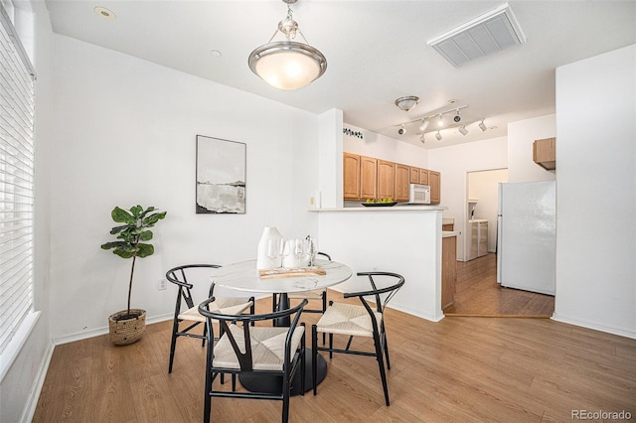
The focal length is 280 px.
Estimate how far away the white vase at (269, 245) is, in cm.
203.7
